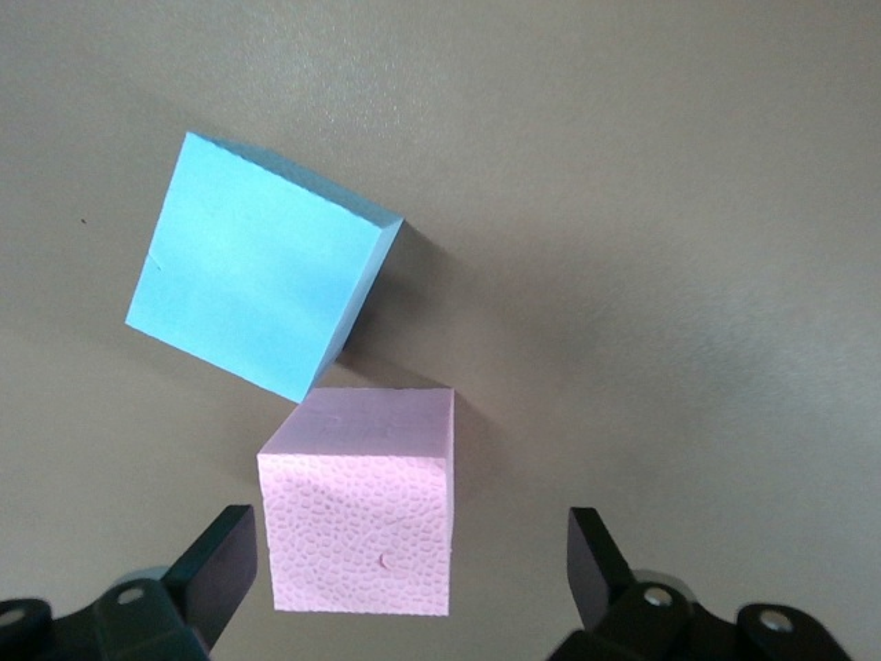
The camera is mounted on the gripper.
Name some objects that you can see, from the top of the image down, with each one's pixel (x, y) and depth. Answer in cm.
blue cube: [259, 266], 15.5 cm
pink foam cube: [357, 484], 17.0 cm

